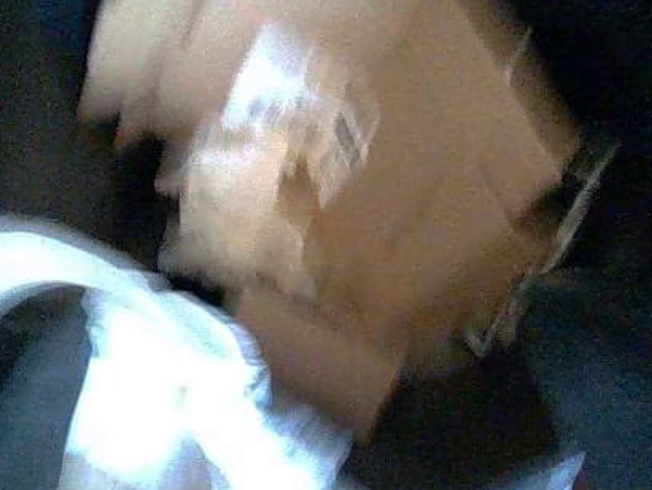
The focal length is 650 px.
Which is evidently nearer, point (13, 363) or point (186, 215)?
point (13, 363)

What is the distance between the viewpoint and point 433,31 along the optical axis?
311 millimetres

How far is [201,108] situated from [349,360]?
0.158 metres

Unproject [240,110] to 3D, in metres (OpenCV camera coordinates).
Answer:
(-0.045, -0.071, 0.340)

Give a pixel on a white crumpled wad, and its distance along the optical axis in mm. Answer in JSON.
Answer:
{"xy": [185, 408], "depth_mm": 118}

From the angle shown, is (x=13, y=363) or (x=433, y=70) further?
(x=433, y=70)

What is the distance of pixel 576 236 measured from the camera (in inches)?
12.52

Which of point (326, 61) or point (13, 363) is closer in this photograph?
point (13, 363)

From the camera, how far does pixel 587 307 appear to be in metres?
0.088

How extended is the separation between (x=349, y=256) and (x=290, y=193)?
0.047 meters

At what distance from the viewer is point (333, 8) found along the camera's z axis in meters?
0.323

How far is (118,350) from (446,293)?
0.783 ft

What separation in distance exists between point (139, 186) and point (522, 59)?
0.214 m

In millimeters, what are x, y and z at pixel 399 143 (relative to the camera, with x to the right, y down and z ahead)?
(38, -52, 333)

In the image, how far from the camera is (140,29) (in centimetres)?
31.5

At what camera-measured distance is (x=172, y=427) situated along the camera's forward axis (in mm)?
118

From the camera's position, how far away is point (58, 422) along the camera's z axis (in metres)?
0.088

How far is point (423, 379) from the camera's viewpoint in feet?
1.081
